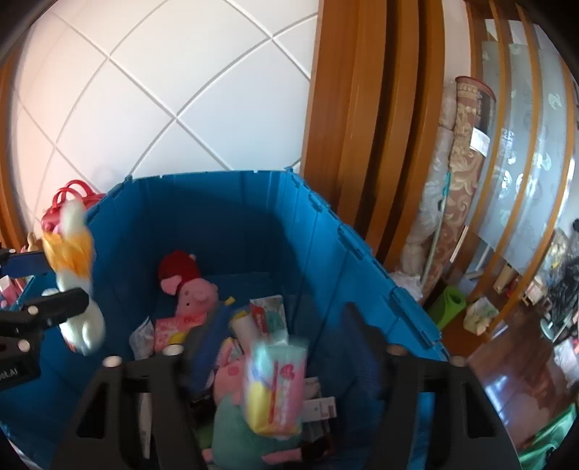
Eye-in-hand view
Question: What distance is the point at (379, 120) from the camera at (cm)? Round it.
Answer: 59 cm

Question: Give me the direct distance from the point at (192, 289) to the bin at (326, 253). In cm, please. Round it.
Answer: 31 cm

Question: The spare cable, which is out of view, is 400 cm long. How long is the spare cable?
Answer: The spare cable is 400 cm long.

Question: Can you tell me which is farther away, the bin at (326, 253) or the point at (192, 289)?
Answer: the point at (192, 289)

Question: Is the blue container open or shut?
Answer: Open at the top.

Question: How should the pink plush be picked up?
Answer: Gently, around its soft body.

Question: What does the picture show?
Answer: Black robot grippers are at a large dark blue container holding plush toys and assorted packages, with wooden slats and a white wall behind.

